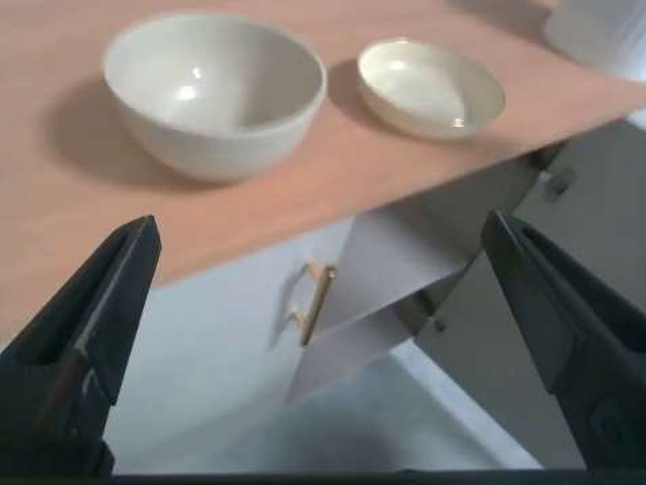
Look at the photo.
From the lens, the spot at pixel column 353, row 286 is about 73.6 cm away.
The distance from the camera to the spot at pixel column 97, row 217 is 27.2 cm.
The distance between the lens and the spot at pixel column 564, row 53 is 59.0 cm.
